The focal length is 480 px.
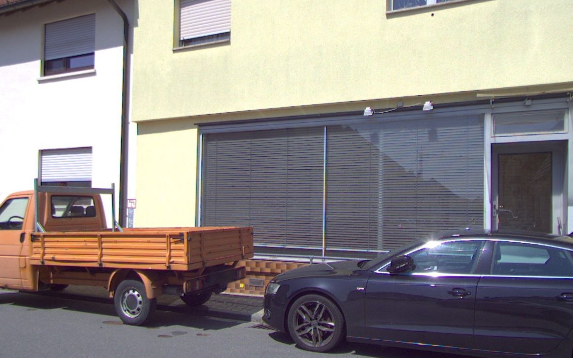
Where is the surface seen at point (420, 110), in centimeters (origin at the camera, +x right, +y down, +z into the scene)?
(215, -107, 806)

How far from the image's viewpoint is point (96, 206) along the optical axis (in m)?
8.55

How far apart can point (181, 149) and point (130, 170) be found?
1353 mm

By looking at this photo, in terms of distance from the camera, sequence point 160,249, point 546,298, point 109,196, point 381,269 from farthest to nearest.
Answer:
point 109,196 > point 160,249 > point 381,269 > point 546,298

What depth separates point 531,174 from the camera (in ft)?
36.2

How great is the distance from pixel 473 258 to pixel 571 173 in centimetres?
311

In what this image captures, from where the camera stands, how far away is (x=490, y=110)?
7711mm

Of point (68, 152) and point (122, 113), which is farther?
point (68, 152)

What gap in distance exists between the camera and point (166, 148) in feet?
32.0

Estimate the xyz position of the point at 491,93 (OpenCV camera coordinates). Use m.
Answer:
(2.99, -1.20, 7.41)

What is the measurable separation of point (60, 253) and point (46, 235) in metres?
0.40

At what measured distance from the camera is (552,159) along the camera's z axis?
7.87 meters

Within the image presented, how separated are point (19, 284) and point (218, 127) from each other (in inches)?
176

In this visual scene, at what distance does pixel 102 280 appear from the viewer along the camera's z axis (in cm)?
699

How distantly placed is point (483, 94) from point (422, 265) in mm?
2878

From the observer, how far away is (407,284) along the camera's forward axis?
509 cm

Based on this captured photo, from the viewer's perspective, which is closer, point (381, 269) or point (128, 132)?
point (381, 269)

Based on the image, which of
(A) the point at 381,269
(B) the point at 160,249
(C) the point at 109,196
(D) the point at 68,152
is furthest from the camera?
(D) the point at 68,152

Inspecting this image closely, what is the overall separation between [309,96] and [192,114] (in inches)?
98.8

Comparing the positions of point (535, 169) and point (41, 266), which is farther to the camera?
point (535, 169)

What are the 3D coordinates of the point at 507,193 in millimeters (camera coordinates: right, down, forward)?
(4897, 326, 11161)

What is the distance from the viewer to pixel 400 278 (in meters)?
5.19

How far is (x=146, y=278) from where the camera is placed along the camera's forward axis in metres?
6.21
